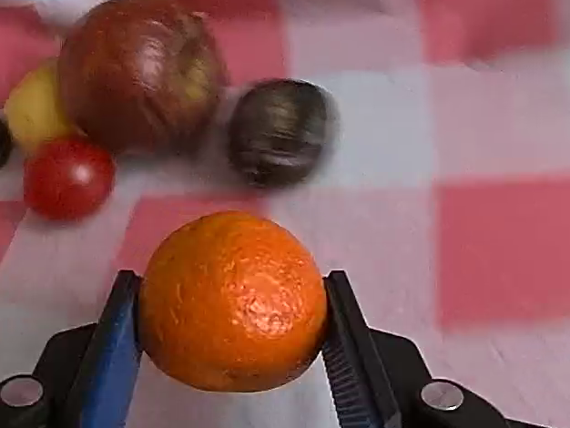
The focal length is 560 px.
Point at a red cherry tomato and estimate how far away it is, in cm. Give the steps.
Position in the image: (68, 176)
Edge pixels: (69, 137), (69, 219)
Size in pixels = 219 − 137 = 82 px
Physical size ≈ 3.2 cm
Depth = focal length × physical size / size in pixels = 560 × 3.2 / 82 = 21.9 cm
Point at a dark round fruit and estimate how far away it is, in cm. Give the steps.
Position in the image: (280, 127)
Edge pixels: (279, 79), (279, 186)
Size in pixels = 186 − 79 = 107 px
Physical size ≈ 3.8 cm
Depth = focal length × physical size / size in pixels = 560 × 3.8 / 107 = 19.9 cm
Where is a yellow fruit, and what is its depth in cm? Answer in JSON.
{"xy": [33, 107], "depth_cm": 22.5}
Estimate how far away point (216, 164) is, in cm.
22.0
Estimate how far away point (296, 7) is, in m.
0.224
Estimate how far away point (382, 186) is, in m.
0.185
